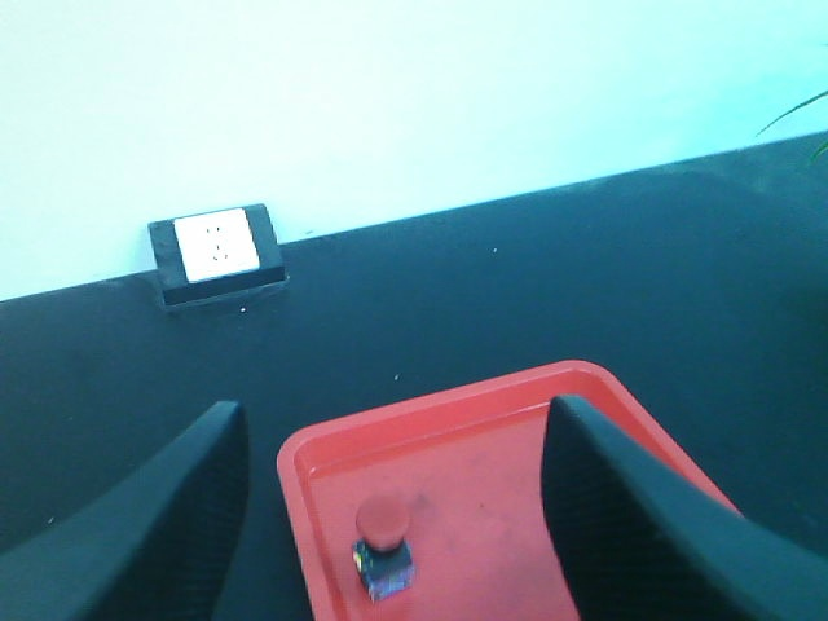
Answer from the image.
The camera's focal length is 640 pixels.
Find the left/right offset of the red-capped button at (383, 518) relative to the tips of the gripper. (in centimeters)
1.0 centimeters left.
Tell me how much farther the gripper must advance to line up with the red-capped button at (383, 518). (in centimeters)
25.2 centimeters.
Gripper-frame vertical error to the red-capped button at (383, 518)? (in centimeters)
24.2 centimeters down.
